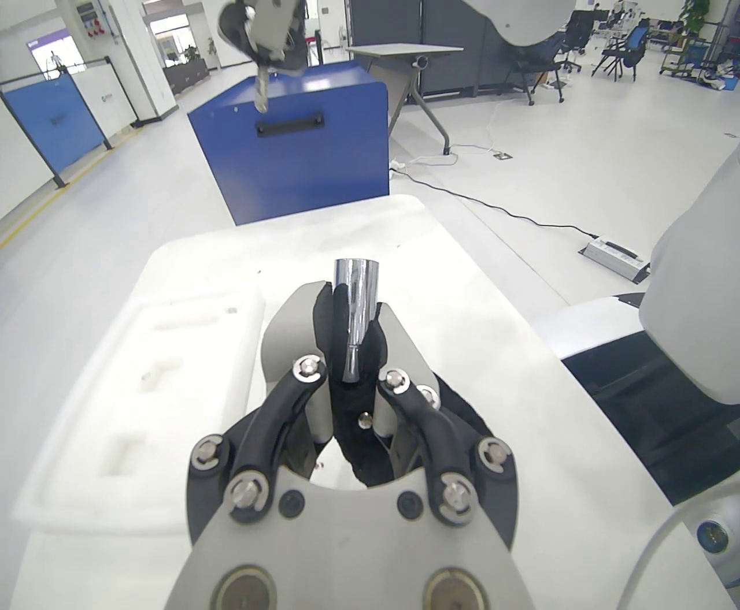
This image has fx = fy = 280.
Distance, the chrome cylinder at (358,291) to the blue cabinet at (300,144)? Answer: That's roughly 59.8 centimetres.
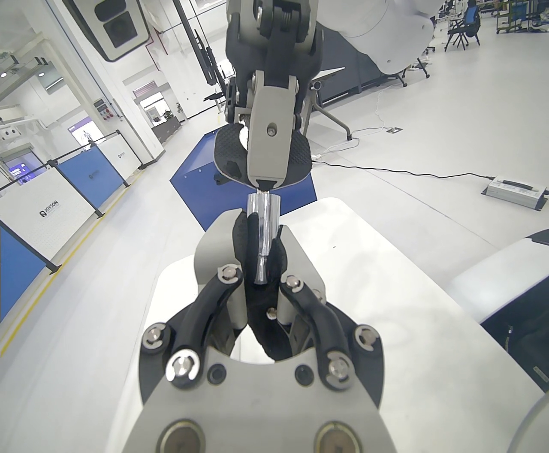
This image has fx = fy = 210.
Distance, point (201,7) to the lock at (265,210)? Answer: That's roughly 683.8 centimetres.
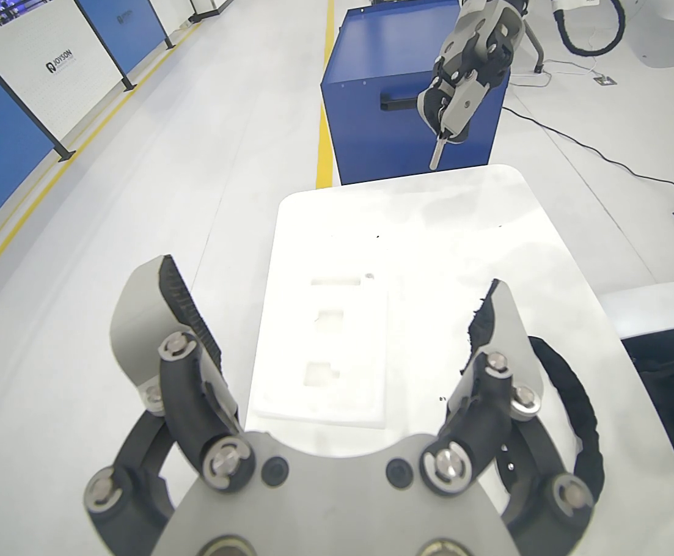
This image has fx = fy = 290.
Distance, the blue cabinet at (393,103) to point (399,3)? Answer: That's roughly 62.8 centimetres.
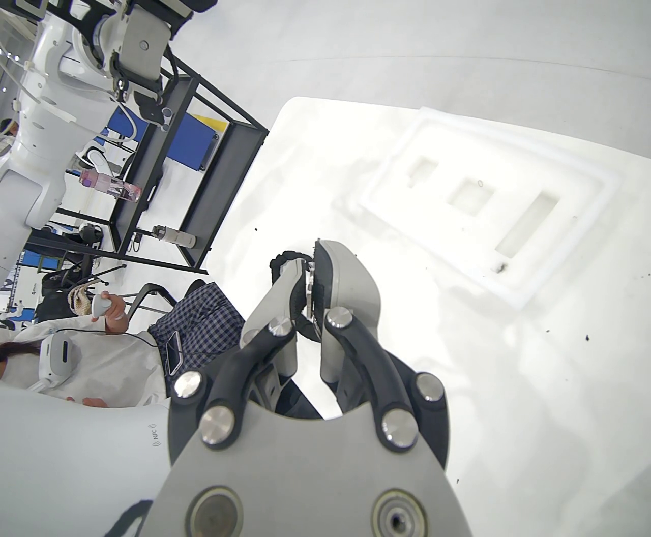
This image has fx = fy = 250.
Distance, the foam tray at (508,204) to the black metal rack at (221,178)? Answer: That's roughly 125.8 centimetres.
